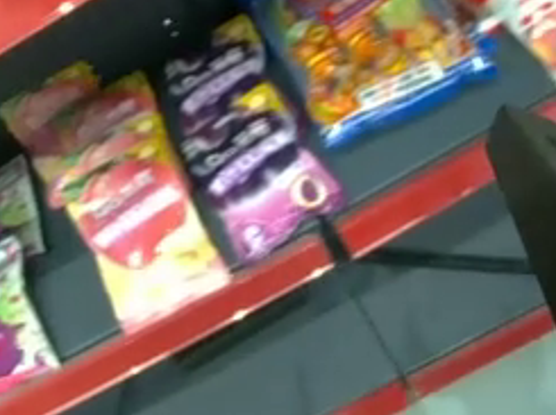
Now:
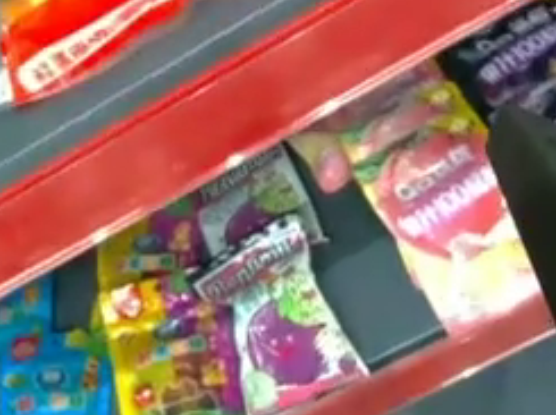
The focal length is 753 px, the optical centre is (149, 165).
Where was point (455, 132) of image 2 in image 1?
[142, 158]
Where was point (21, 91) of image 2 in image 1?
out of view
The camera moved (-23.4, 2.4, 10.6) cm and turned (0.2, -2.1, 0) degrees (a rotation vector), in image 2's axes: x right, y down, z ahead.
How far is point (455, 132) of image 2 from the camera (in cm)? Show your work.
In image 1: (142, 158)
Lens distortion: small
With the camera's turn undone = (142, 158) rotated by (-0.2, 2.1, 0) degrees = (170, 161)
Parallax in x = 170 − 455 = -285 px
Pixels from centre = 170 − 149 = 21 px
Depth = (focal length × move right − pixels from centre × move ahead) / parallax = (753 × (-23.4) − 21 × 10.6) / (-285) = (-17620.2 − 222.6) / (-285) = -17842.8 / (-285) = 62.6 cm
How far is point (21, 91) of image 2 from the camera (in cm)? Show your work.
In image 1: out of view, so can't triangulate
Depth ≈ 31.1 cm
